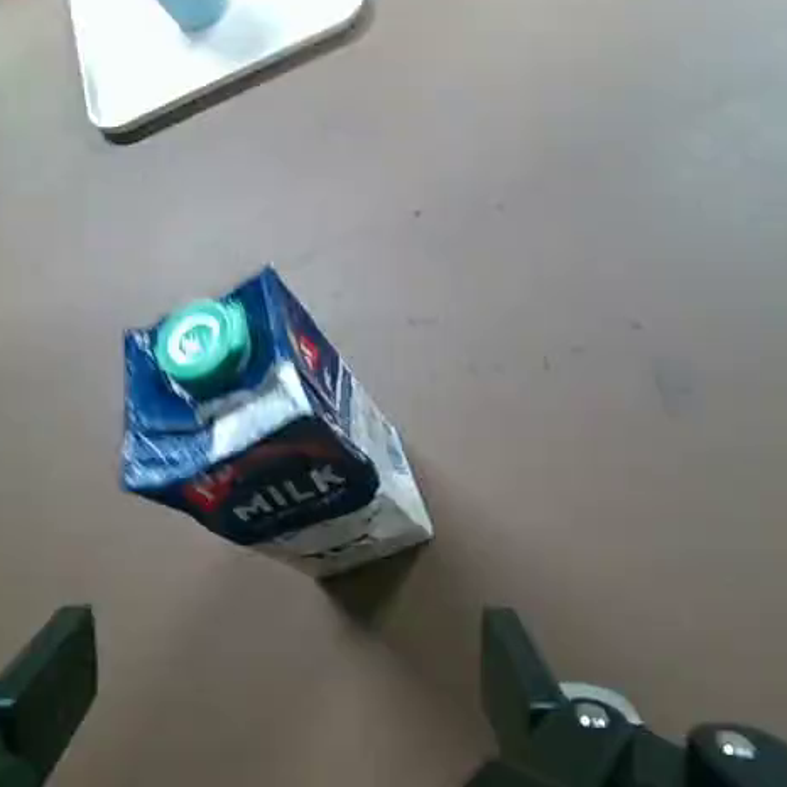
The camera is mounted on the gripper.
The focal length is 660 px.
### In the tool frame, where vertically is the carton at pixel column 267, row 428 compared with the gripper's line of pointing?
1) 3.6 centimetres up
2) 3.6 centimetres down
1)

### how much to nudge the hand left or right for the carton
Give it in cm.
1.1 centimetres to the left.

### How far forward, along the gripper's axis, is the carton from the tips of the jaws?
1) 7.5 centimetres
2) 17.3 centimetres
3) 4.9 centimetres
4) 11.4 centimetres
3)

